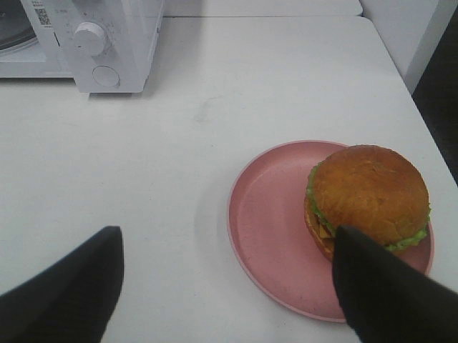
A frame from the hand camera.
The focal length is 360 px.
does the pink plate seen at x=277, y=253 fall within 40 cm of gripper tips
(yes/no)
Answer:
Yes
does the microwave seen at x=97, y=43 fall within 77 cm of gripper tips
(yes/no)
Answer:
Yes
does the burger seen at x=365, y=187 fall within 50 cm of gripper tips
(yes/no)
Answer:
Yes
